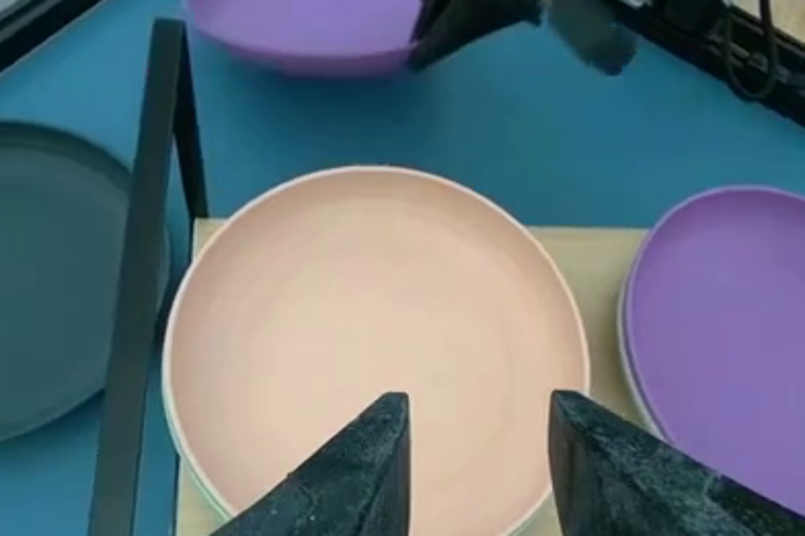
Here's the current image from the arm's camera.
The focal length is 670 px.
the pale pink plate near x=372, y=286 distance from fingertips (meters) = 0.246
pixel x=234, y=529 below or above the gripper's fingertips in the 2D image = below
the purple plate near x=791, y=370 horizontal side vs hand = right
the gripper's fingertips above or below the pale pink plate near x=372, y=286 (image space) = below
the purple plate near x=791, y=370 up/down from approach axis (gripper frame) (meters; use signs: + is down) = 0.110
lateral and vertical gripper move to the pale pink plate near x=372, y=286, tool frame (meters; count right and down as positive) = [-0.041, 0.056]
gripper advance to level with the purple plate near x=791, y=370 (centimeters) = 24.8
